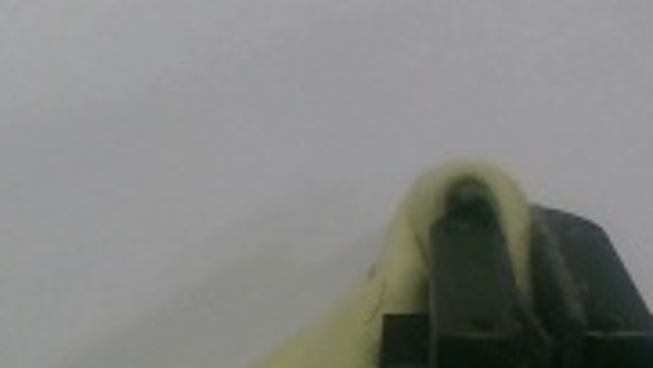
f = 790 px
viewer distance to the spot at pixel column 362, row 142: 17 cm.
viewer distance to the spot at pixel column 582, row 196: 16 cm.
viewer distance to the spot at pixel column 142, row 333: 14 cm.
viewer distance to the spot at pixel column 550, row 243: 10 cm.
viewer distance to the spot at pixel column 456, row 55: 19 cm.
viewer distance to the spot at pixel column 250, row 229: 16 cm.
